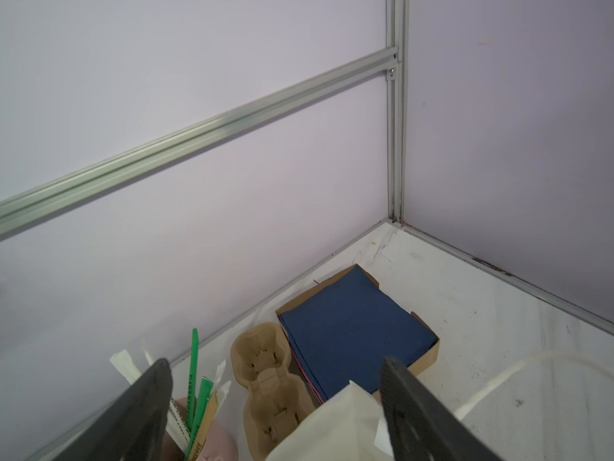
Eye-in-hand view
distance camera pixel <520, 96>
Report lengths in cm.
From the viewpoint of this photo, pixel <520, 96> is 47.0 cm away.
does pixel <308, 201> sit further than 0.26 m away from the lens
yes
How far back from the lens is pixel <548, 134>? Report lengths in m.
In this image, the depth of pixel <548, 134> is roughly 0.466 m.
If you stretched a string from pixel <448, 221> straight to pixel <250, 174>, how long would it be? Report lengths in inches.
The vector from pixel <448, 221> to pixel <250, 174> has a length of 19.9 in.
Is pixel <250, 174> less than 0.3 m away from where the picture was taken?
no
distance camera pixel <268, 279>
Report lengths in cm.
The estimated depth of pixel <268, 279> from the camera is 62.8 cm.
